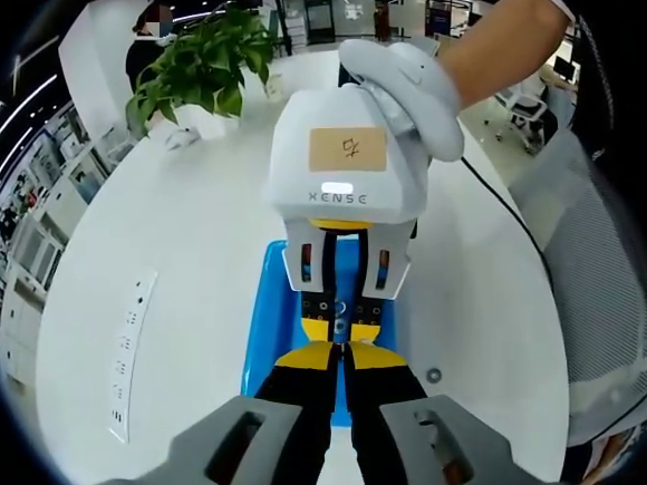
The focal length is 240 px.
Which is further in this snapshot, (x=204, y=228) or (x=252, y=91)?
(x=252, y=91)

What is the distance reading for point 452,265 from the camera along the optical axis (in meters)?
0.251

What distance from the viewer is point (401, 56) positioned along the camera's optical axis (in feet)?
0.192

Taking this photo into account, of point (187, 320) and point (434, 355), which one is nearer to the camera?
point (434, 355)

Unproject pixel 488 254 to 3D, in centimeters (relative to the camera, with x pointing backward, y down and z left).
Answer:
(-24.9, 1.7, -21.0)

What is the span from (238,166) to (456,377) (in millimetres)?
482

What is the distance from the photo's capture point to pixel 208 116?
1.564 feet

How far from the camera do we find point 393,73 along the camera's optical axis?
0.062 metres

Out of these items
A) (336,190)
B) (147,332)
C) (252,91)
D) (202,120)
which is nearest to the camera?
(336,190)

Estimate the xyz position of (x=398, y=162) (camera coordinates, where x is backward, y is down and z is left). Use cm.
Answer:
(-7.3, -2.7, -2.5)

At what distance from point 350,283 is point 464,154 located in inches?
13.47

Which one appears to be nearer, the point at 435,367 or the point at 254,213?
the point at 435,367

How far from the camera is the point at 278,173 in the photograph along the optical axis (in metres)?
0.080

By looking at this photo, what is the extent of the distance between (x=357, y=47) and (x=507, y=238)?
319 millimetres

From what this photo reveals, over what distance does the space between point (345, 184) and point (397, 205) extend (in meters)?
0.019

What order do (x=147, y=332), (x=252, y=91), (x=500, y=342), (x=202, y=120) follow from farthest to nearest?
(x=252, y=91) → (x=202, y=120) → (x=147, y=332) → (x=500, y=342)

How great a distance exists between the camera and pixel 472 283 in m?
0.232

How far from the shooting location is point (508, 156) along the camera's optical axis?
1.430 metres

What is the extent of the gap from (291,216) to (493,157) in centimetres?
203.3

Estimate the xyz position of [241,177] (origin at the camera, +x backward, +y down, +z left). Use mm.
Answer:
(-402, -117, 151)

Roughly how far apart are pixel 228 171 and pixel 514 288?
511 millimetres

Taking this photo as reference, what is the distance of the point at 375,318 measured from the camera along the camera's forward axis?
15.7 cm

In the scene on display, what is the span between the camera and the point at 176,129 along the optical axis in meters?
0.509
